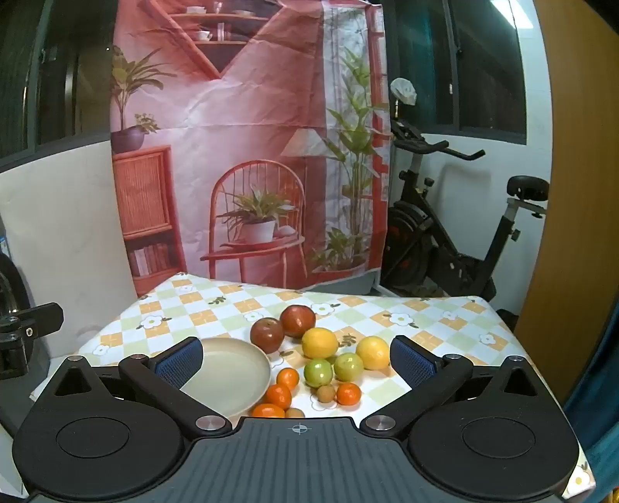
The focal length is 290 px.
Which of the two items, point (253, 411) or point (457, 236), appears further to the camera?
point (457, 236)

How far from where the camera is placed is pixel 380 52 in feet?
3.620

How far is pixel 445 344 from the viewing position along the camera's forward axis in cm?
50.1

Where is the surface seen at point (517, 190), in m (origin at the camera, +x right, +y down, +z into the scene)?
(0.857, -0.310, 0.842)

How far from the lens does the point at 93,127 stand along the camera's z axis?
38.88 inches

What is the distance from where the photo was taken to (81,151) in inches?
36.06

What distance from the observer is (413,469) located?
41mm

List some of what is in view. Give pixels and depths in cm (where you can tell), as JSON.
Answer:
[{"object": "cream plate", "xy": [232, 381], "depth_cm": 43.4}, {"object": "printed backdrop", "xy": [248, 147], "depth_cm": 100.3}, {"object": "wooden panel", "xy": [573, 232]}, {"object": "exercise bike", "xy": [459, 269]}, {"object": "checked tablecloth", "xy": [217, 306], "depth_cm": 67.0}, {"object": "small brown fruit", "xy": [326, 393], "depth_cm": 39.6}]

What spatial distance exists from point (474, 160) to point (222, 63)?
131.5cm

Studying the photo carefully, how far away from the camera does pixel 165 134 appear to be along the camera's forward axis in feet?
2.734

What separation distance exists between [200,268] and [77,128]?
95.4cm

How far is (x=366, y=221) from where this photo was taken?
4.627ft

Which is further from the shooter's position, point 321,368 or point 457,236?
point 457,236

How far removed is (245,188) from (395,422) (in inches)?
42.57

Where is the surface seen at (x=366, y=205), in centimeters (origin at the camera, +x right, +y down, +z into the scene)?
(34.7, -32.4, 137.9)

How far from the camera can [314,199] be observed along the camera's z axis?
4.036 feet

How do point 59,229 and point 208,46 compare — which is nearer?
point 208,46

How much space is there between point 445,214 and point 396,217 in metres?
0.337
